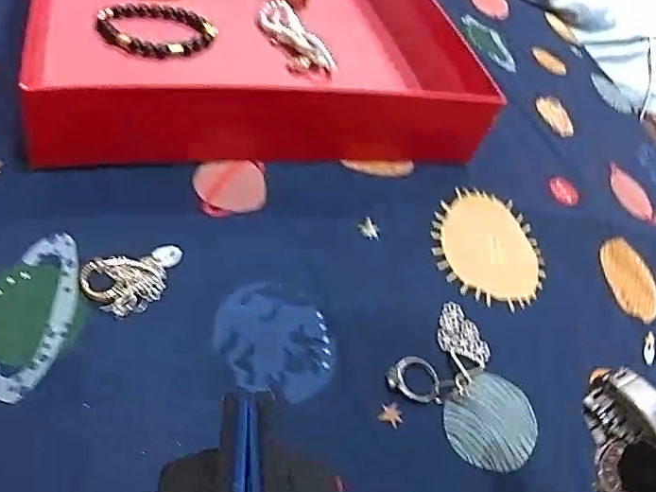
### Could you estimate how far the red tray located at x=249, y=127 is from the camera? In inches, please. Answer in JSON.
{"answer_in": 10.4}

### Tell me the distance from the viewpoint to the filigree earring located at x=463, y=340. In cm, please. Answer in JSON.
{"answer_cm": 25.3}

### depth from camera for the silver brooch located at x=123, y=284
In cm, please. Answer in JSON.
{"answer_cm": 23.5}

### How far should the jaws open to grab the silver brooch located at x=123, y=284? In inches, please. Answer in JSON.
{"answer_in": 1.4}

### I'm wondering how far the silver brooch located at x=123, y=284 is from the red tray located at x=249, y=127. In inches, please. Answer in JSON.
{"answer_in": 3.6}

